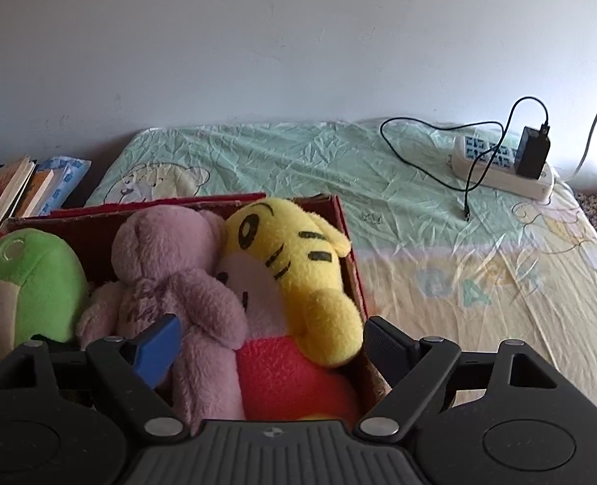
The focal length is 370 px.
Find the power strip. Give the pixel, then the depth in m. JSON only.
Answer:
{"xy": [501, 167], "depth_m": 0.472}

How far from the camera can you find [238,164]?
534 mm

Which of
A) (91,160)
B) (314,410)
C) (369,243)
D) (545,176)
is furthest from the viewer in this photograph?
(91,160)

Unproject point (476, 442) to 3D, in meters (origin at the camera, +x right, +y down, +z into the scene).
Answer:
(0.031, 0.034, 0.051)

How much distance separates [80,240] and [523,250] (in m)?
0.483

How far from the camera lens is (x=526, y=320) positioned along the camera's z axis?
0.331 m

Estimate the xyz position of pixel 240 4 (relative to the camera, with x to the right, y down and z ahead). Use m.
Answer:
(-0.086, -0.369, 0.481)

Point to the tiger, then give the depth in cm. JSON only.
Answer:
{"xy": [299, 269], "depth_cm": 18.6}

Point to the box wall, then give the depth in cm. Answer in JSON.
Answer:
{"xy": [352, 265], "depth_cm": 22.0}

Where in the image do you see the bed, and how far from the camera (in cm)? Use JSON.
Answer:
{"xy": [496, 284], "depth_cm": 36.7}

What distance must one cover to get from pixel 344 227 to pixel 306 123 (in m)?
0.425

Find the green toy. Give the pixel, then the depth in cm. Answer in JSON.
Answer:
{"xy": [31, 284], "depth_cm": 15.9}

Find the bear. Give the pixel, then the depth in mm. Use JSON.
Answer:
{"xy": [171, 284], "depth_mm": 184}

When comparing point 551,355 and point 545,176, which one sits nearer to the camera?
point 551,355

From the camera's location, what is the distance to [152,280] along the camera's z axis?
18.5 cm

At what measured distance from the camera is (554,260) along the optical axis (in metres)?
0.386

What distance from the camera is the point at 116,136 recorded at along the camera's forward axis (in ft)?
2.093

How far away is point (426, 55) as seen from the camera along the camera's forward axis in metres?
0.536

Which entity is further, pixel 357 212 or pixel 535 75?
pixel 535 75

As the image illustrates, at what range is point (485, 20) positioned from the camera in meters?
0.479

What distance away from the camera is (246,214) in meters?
0.214

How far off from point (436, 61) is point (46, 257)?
2.025 feet

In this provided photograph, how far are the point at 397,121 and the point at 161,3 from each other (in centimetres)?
45.3
